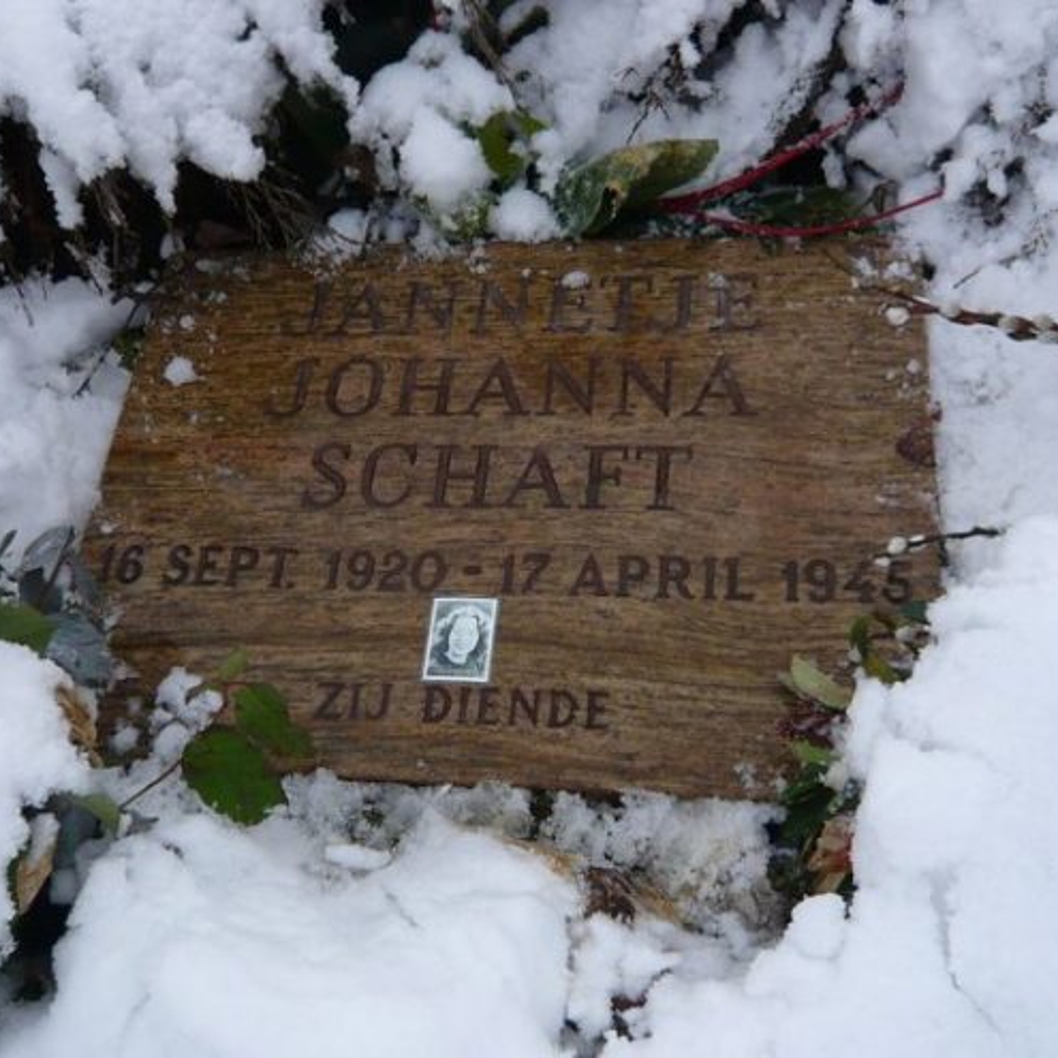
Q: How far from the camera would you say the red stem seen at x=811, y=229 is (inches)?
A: 40
